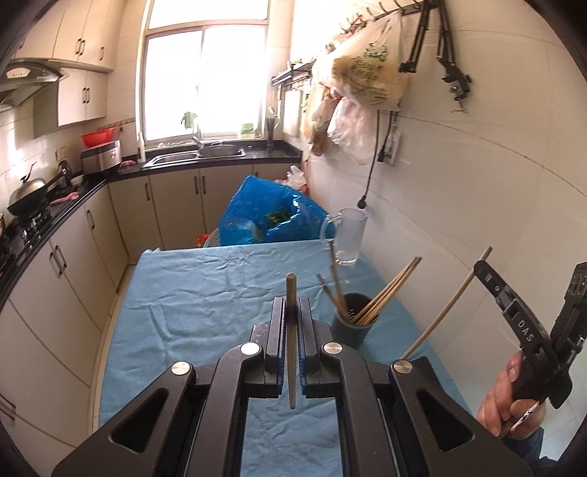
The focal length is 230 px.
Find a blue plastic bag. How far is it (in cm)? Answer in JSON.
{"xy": [268, 212], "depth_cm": 97.0}
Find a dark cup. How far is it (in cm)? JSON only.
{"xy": [353, 328], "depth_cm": 35.9}
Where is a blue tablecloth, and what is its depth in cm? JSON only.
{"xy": [190, 293], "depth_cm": 50.6}
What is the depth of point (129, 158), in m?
1.534
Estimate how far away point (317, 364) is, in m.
0.072
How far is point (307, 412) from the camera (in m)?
0.301
